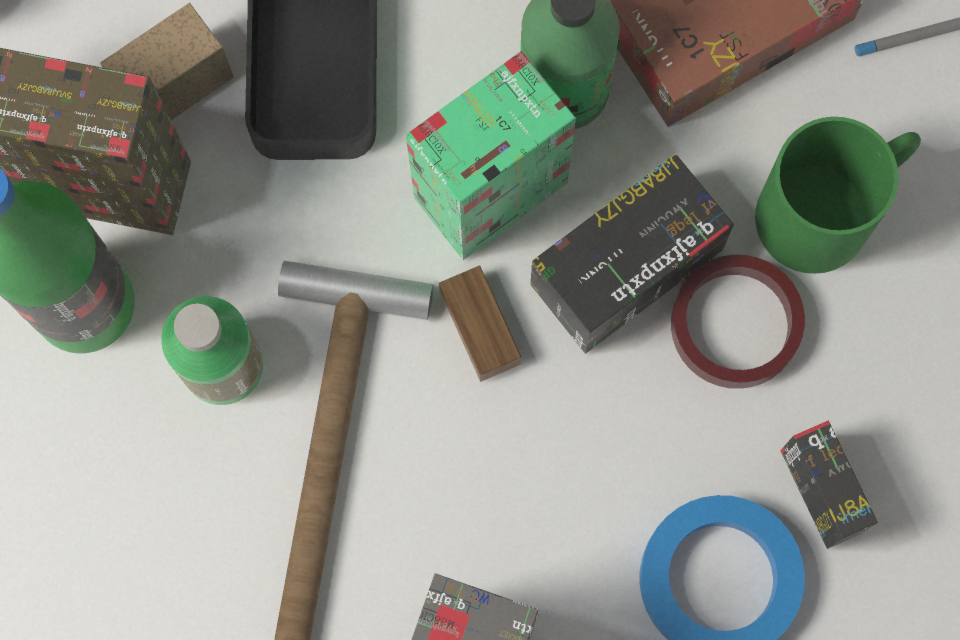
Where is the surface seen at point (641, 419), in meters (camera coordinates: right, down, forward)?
(0.117, 0.072, 1.471)

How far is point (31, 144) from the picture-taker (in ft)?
4.366

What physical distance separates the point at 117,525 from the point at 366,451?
0.609ft

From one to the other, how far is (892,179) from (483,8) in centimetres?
34.4

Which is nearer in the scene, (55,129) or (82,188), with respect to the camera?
(55,129)

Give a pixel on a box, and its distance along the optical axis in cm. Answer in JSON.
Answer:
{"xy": [491, 155], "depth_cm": 135.4}

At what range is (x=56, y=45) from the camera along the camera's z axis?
1.537 m

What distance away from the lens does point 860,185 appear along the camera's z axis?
149.1cm

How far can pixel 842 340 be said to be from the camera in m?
1.483

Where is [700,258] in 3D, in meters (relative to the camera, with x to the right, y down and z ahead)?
(0.158, -0.044, 1.459)

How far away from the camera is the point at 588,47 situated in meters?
1.385

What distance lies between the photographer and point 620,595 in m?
1.443

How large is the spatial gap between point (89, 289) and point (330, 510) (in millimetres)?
234

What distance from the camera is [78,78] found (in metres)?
1.330

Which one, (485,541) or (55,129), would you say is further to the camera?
(485,541)

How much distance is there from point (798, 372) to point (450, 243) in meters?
0.271

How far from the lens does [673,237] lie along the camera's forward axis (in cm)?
142.5
